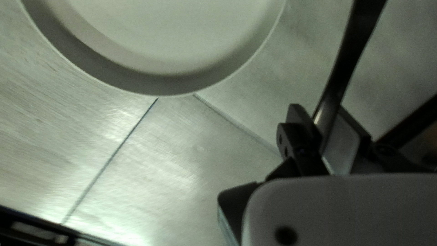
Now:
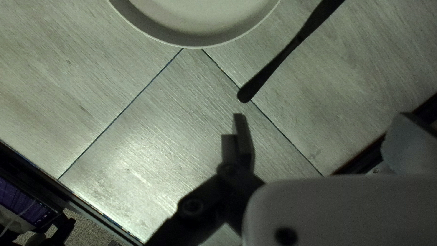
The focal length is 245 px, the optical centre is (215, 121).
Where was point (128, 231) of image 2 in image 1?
out of view
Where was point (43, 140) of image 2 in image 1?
[35, 195]
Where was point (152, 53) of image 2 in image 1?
[131, 99]
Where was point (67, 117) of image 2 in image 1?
[54, 171]
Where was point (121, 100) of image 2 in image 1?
[108, 148]
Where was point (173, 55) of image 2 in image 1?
[154, 99]
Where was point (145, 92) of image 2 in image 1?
[131, 137]
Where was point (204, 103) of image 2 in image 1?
[197, 138]
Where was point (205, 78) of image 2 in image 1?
[194, 115]
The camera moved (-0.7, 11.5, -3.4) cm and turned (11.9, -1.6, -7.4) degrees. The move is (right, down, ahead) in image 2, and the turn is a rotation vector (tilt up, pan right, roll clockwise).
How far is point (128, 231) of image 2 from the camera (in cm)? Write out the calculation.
Match in image 1: out of view, so can't triangulate
Depth ≈ 42.8 cm
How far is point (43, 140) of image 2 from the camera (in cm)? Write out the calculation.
Match in image 1: (35, 195)
Lens distortion: small
Corrected for the turn = (35, 195) rotated by (-11.9, 1.6, 7.4) degrees = (20, 227)
Shift in y = 227 - 140 = 87 px
Pixels from centre = 227 - 121 = 106 px
Depth = (focal length · move down - pixels from centre · move ahead) / shift = (245 · 11.5 - 106 · (-3.4)) / 87 = (2817.5 - (-360.4)) / 87 = 3177.9 / 87 = 36.5 cm
